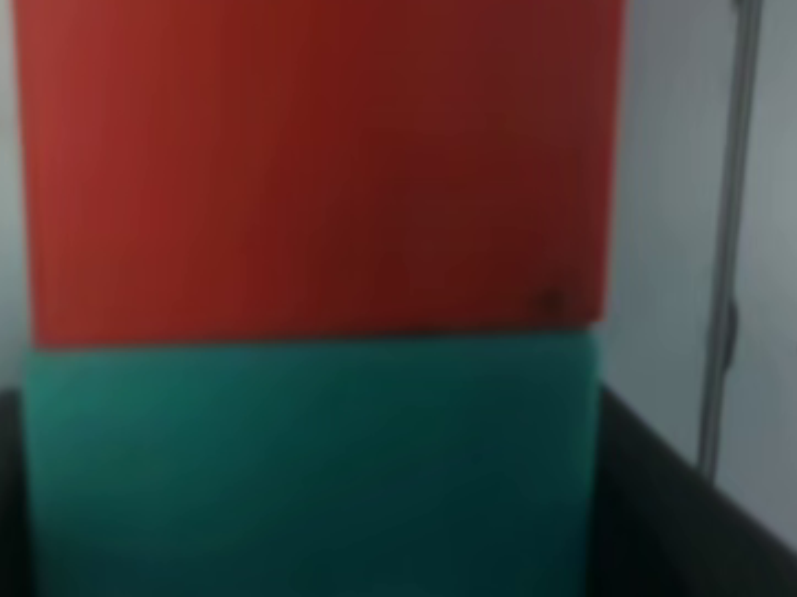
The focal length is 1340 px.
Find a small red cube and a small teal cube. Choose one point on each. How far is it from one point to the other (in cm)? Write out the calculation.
Small red cube: pixel (311, 23), depth: about 8.7 cm
Small teal cube: pixel (302, 485), depth: about 9.5 cm
Difference across the image: about 3.2 cm
Depth difference = 9.5 - 8.7 = 0.8 cm
Straight-line distance = sqrt(difference across the image^2 + depth difference^2) = sqrt(3.2^2 + 0.8^2) = 3.3 cm
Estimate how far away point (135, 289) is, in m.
0.091
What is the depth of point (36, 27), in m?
0.087
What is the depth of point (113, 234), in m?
0.090
